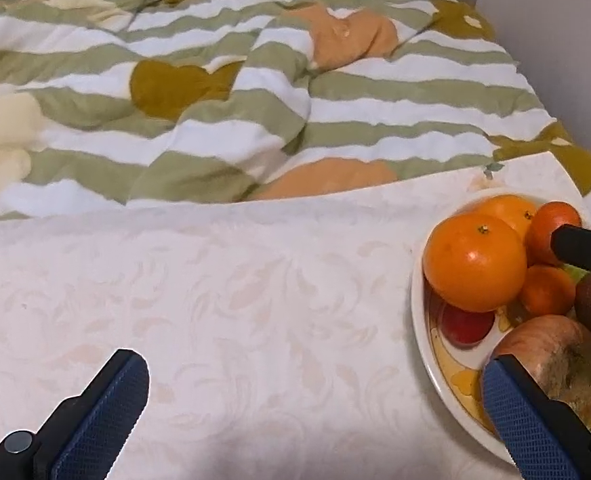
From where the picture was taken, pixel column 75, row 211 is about 0.469 meters away.
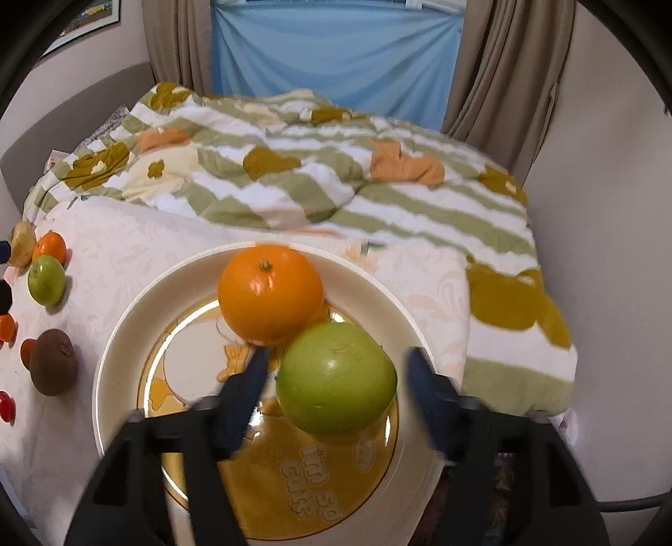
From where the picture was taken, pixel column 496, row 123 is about 0.812 meters away.
